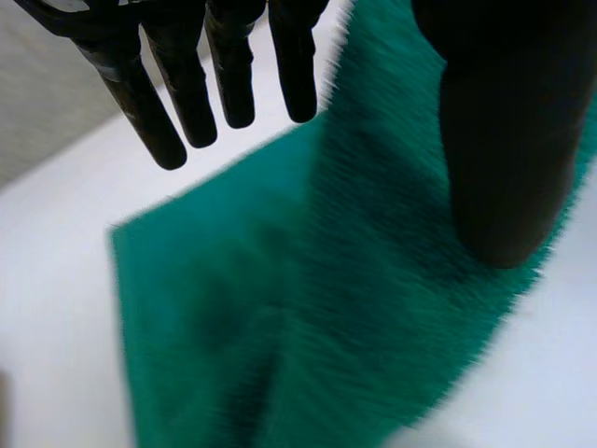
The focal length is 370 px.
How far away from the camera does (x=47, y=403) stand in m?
0.20

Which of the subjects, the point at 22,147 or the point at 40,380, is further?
the point at 22,147

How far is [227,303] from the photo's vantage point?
206mm

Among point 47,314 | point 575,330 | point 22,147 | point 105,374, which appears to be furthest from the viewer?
point 22,147

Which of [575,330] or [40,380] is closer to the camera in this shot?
[575,330]

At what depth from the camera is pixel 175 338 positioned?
0.20 m

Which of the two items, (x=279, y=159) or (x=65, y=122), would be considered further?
(x=65, y=122)

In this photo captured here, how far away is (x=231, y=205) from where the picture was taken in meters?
0.27

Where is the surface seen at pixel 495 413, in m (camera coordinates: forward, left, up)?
(0.136, -0.074, -0.070)

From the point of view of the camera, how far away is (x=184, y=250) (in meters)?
0.25

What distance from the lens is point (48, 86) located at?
49.9 cm

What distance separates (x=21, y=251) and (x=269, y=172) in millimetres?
260

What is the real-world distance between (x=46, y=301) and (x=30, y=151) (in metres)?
0.35

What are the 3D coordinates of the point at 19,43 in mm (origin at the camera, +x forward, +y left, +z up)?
(466, 359, 235)

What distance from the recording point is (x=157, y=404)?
177 millimetres

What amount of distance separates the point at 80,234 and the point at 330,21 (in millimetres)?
430

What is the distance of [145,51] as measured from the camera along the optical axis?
561 mm

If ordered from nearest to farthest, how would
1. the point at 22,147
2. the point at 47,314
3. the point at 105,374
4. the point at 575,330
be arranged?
the point at 575,330 < the point at 105,374 < the point at 47,314 < the point at 22,147

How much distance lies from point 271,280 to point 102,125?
0.48 metres

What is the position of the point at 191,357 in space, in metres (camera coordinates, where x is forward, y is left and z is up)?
(0.189, 0.056, -0.067)

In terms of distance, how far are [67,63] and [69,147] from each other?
0.380ft

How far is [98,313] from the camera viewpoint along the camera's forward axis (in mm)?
239

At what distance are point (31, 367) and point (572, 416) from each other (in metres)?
0.28
